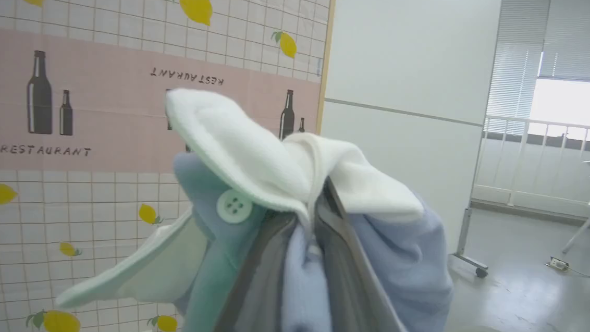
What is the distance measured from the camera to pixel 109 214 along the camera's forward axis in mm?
646

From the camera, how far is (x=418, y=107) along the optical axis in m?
1.28

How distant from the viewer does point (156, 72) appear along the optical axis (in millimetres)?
625

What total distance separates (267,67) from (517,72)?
3.29m

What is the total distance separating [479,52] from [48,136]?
6.254 ft

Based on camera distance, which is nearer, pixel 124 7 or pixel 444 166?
pixel 124 7

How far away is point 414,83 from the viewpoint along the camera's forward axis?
124.3cm

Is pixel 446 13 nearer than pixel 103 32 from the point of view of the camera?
No

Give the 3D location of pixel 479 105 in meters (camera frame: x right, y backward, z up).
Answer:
(1.103, -1.486, 0.362)

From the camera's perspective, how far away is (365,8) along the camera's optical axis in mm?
1049

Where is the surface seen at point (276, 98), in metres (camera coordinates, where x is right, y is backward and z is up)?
(-0.055, -0.765, 0.205)

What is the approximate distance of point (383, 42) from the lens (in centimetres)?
112.6

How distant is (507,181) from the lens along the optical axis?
2.74m

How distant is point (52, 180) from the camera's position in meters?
0.58

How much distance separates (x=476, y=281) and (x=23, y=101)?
2208 mm

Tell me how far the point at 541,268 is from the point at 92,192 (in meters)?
2.63

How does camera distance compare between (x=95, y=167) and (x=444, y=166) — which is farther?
(x=444, y=166)
